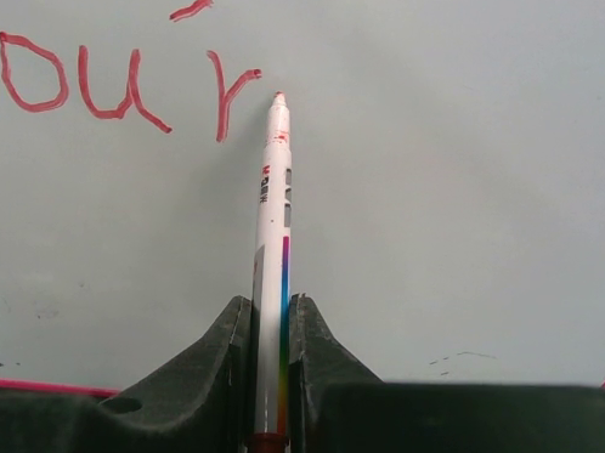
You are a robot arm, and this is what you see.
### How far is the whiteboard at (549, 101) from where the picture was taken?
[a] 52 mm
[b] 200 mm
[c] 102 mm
[b]

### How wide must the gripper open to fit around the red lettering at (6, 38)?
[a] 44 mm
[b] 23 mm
[b]

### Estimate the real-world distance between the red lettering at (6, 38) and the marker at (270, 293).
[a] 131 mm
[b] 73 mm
[a]

